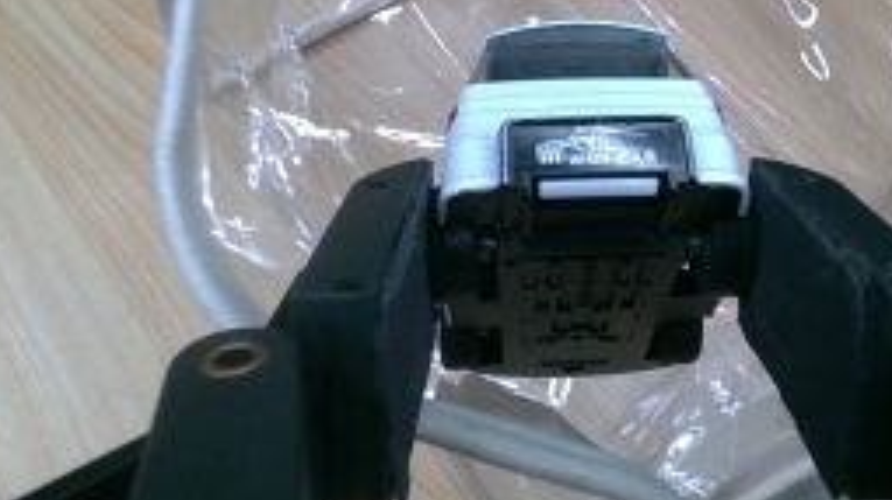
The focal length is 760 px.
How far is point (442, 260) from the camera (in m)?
0.097
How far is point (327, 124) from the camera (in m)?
0.321
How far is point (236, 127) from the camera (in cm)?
31.4
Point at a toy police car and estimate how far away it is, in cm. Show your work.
Location: (592, 180)
Edge pixels: (439, 197), (743, 197)
Size in pixels = 743 − 439 = 304 px
True size ≈ 3.8 cm
Depth = focal length × true size ÷ size in pixels = 760 × 3.8 ÷ 304 = 9.5 cm
